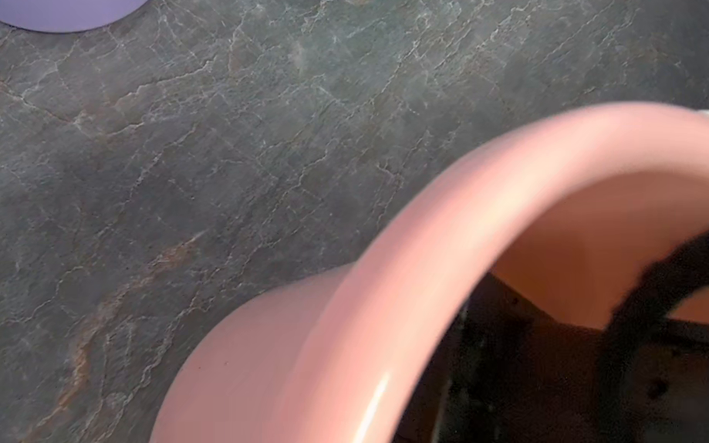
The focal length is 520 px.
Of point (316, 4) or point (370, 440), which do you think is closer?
point (370, 440)

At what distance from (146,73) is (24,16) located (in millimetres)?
78

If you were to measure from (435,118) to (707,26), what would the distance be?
0.971ft

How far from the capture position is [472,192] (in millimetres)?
84

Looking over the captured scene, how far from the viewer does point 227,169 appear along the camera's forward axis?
0.324 metres

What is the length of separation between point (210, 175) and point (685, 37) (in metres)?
0.431

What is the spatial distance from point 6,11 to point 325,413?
1.104ft

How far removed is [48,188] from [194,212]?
3.39 inches

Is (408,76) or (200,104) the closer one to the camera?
(200,104)

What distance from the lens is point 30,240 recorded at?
0.266 metres

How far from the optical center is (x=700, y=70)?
19.96 inches

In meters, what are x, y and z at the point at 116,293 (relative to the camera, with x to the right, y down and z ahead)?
(-0.135, 0.038, 0.272)

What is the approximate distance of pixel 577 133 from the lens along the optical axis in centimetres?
9.5

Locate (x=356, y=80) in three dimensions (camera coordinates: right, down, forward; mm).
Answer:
(-3, -92, 382)

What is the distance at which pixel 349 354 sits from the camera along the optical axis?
7.0 cm

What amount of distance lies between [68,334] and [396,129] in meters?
0.247

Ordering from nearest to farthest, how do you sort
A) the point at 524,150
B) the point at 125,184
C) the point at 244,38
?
the point at 524,150, the point at 125,184, the point at 244,38

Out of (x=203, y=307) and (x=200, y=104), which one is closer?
(x=203, y=307)

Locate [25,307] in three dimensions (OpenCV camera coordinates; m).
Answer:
(-0.178, 0.043, 0.253)

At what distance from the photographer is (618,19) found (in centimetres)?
49.8

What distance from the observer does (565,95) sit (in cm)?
44.4

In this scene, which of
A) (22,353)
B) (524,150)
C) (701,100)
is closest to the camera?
(524,150)

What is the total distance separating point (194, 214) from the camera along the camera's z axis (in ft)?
1.003
